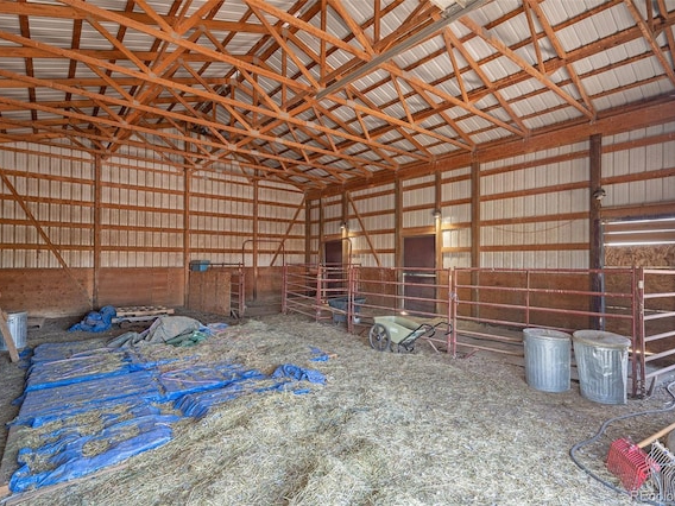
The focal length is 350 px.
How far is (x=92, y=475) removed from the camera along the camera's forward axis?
239 centimetres

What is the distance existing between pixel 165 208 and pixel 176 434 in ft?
32.1

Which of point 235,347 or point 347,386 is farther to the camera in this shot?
point 235,347

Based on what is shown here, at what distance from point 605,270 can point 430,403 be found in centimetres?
277

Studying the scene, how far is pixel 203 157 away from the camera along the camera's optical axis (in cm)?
1058

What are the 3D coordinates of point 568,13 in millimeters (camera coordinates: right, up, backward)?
(3310, 3437, -5138)

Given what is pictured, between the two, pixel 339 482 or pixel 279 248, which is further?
pixel 279 248

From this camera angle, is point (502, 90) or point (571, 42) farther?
point (502, 90)

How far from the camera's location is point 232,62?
206 inches

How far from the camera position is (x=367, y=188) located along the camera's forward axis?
1203cm

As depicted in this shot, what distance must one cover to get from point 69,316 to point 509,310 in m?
11.3

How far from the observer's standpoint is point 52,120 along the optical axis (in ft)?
27.6

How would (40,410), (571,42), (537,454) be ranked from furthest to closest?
(571,42) → (40,410) → (537,454)

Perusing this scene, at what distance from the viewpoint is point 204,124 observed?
733 cm

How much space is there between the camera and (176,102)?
31.4 ft

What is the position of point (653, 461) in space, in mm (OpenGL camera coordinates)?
(2086, -1381, -2390)

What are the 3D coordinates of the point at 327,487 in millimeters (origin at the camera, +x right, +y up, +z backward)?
(-68, -1515, -2263)

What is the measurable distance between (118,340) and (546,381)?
21.4 feet

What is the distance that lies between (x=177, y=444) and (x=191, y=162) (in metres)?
10.4

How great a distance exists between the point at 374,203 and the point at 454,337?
22.6 ft

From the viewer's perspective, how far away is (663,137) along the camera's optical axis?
20.0ft

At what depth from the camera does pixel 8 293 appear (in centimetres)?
861

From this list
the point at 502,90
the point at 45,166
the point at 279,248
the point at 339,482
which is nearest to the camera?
the point at 339,482
